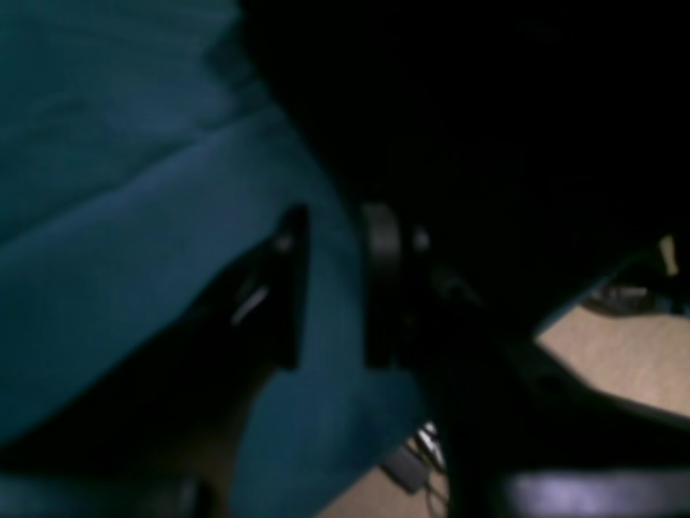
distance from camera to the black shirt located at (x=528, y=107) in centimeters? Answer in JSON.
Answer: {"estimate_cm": 19.8}
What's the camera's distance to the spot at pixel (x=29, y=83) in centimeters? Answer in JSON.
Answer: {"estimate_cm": 17.8}
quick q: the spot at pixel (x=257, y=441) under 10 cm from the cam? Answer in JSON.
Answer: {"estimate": false}
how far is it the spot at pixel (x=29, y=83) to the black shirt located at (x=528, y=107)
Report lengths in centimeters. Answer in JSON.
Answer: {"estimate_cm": 23.9}
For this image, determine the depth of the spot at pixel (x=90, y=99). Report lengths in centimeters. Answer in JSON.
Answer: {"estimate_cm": 18.0}
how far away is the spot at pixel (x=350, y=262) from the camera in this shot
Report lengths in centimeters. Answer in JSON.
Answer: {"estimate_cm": 18.5}
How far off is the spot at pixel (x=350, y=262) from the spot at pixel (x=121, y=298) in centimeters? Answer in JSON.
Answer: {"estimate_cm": 10.4}
